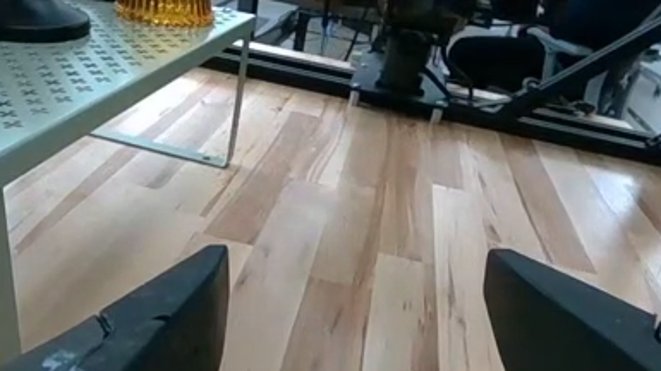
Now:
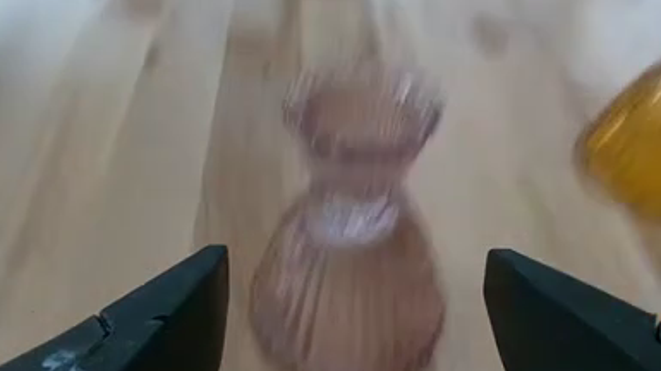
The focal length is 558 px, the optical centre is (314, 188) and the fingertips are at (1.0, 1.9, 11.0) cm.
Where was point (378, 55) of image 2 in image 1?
[437, 330]
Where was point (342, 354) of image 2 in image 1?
out of view
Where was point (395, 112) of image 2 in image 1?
out of view
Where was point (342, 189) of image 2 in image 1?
out of view
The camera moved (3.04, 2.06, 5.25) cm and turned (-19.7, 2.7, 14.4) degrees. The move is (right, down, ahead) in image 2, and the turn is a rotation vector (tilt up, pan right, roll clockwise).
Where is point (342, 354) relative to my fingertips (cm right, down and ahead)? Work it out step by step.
Same point in image 1: out of view, so can't triangulate
Estimated depth ≈ 19.6 cm
Right of the camera = (x - centre x) × depth / focal length = (342 - 314) × 19.6 / 558 = 1.0 cm
Down from the camera = (y - centre y) × depth / focal length = (354 - 188) × 19.6 / 558 = 5.8 cm
Offset = (right, down, depth) - fingertips = (1.0, 5.8, 19.6) - (1.0, 1.9, 11.0) = (0.0, 3.9, 8.6) cm
Between the fingers? no
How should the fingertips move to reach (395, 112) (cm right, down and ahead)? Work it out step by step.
Same point in image 1: out of view, so can't triangulate
Estimated depth ≈ 14.5 cm
Right of the camera = (x - centre x) × depth / focal length = (395 - 314) × 14.5 / 558 = 2.1 cm
Down from the camera = (y - centre y) × depth / focal length = (112 - 188) × 14.5 / 558 = -2.0 cm
Offset = (right, down, depth) - fingertips = (2.1, -2.0, 14.5) - (1.0, 1.9, 11.0) = (1.1, -3.9, 3.5) cm
Between the fingers? no
